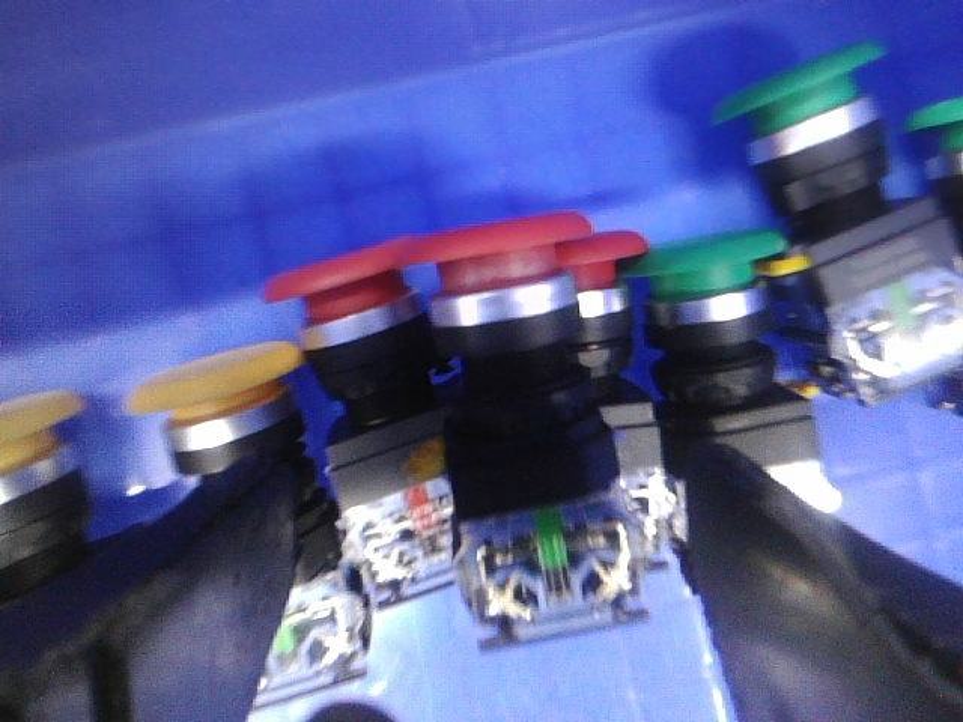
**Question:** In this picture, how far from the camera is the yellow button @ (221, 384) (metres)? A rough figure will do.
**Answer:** 0.15 metres.

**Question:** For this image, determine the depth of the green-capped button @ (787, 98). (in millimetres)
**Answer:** 162 millimetres.

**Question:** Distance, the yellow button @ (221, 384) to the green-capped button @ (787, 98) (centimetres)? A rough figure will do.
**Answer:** 14 centimetres.

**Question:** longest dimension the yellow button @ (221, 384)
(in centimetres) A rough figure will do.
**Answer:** 4 centimetres.

